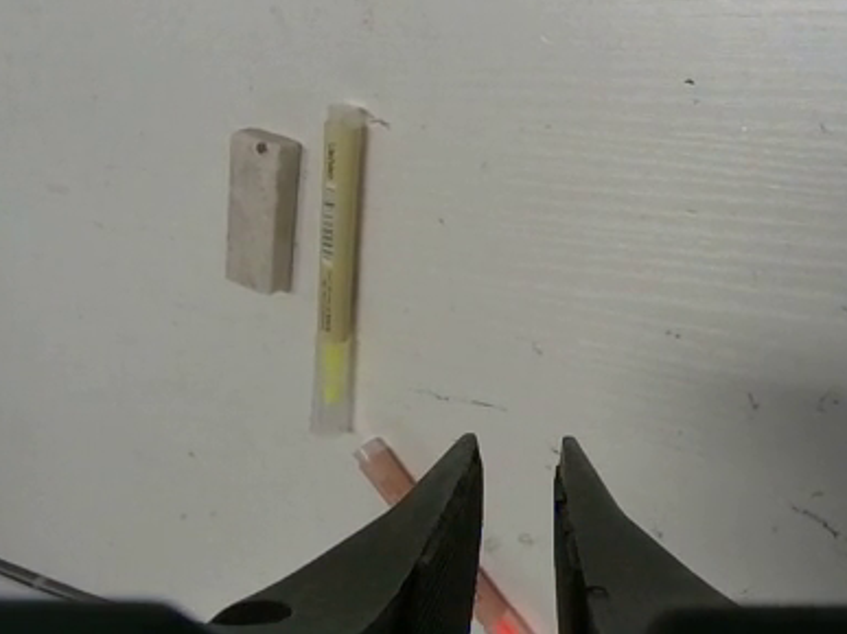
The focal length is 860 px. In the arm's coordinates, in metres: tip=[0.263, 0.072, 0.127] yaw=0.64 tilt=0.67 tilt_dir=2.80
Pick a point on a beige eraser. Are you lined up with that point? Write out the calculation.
Beige eraser: at (263, 160)
Where the gripper would land if lowered straight down: (696, 294)
Gap right in the image ≈ -0.147 m
Gap up in the image ≈ 0.032 m
Image right, in the arm's axes = (cos(yaw), sin(yaw)) = (cos(0.64), sin(0.64)) = (0.802, 0.597)
Image up, in the arm's axes = (-sin(yaw), cos(yaw)) = (-0.597, 0.802)
Move = gap right * image right + gap up * image up = -0.147 * (0.802, 0.597) + 0.032 * (-0.597, 0.802) = (-0.137, -0.062) m
Target = tip + move = (0.263, 0.072) + (-0.137, -0.062) = (0.126, 0.010) m
Length of the move = sqrt((-0.137)^2 + (-0.062)^2) = 0.150 m
Lined up (within 0.02 m)? 0.150 >= 0.02, so no
